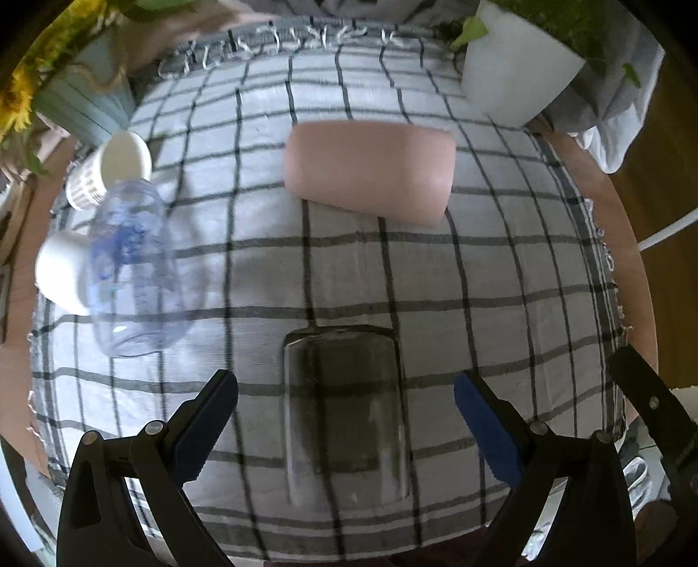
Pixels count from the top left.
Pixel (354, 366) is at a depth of 7in.
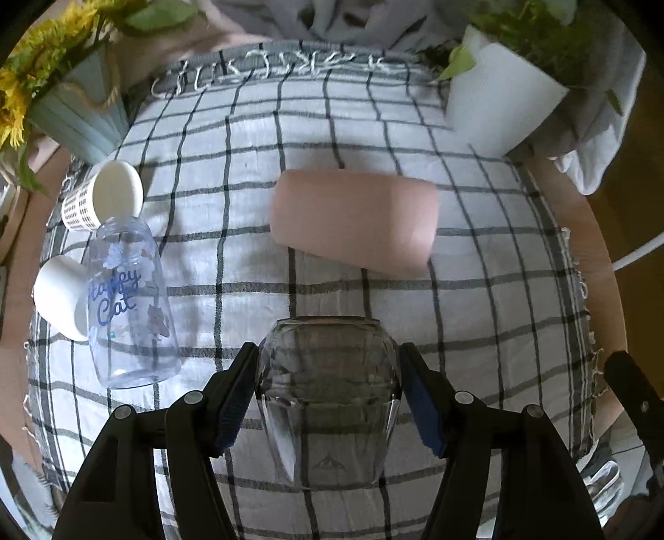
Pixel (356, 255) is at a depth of 7in.
